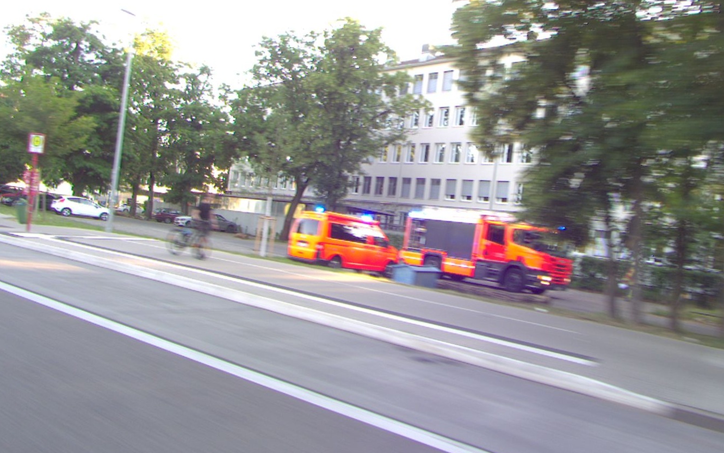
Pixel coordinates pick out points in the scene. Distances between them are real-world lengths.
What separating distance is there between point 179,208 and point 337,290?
55400 mm

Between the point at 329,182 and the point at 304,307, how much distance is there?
30060 mm

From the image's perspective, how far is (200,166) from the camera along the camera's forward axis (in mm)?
58492

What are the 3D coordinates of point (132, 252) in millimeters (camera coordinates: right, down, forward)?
(-6266, 695, 15530)

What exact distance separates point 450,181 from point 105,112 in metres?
28.0

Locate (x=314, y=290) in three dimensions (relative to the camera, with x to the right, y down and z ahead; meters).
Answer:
(-0.98, 1.29, 11.36)

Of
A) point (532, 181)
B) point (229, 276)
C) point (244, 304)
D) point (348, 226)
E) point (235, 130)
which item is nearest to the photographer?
point (244, 304)

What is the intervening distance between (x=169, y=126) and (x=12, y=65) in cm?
1410

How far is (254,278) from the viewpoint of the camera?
1237 cm

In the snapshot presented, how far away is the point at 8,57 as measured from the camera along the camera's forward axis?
2215 inches

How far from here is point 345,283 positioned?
42.9ft

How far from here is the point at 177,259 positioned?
579 inches

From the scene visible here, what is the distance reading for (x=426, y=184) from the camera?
49561mm

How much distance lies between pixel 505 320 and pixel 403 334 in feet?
9.36

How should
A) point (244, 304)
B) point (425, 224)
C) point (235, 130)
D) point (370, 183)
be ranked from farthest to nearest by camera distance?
point (370, 183) → point (235, 130) → point (425, 224) → point (244, 304)

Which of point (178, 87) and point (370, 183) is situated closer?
point (370, 183)

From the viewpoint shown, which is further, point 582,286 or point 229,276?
point 582,286

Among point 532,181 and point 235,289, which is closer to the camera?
point 235,289

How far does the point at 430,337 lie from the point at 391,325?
91 cm

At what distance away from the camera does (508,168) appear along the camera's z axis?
4338 centimetres

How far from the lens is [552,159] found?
521 inches

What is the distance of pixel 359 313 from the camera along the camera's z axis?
30.8ft

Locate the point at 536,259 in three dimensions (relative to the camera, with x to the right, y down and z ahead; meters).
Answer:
(6.97, 1.28, 20.89)
